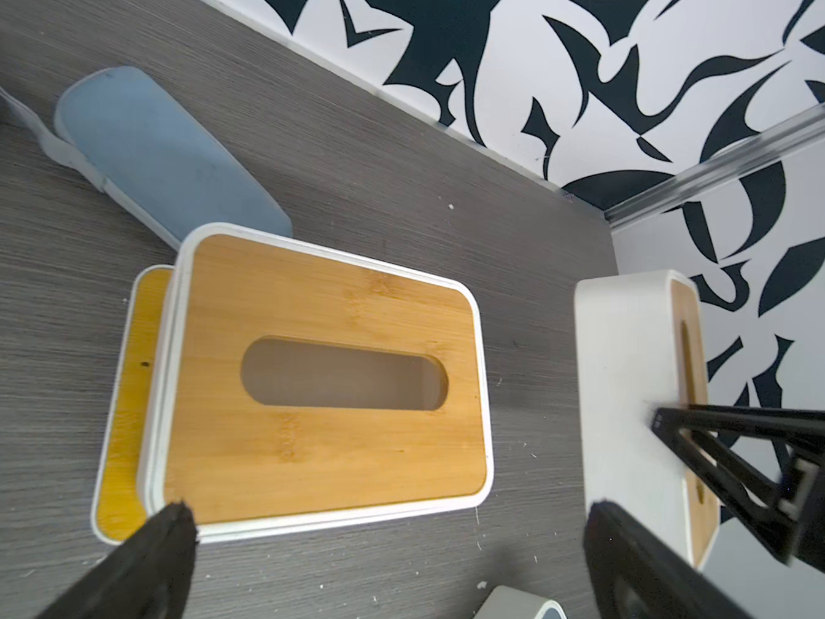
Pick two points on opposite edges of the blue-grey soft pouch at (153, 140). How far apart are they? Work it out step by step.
Actual span ~ 8.2 cm
Endpoints: (107, 194), (182, 107)
Span in the image = sqrt((182 - 107)**2 + (194 - 107)**2) = 115 px
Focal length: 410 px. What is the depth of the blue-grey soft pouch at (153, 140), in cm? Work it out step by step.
Distance = focal length * actual span / span in the image = 410 * 8.2 / 115 = 29.2 cm
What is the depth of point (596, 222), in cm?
74.8
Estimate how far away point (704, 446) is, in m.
0.264
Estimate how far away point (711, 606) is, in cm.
6.5
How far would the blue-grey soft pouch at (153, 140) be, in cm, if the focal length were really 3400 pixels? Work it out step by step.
Distance = focal length * actual span / span in the image = 3400 * 8.2 / 115 = 242.4 cm
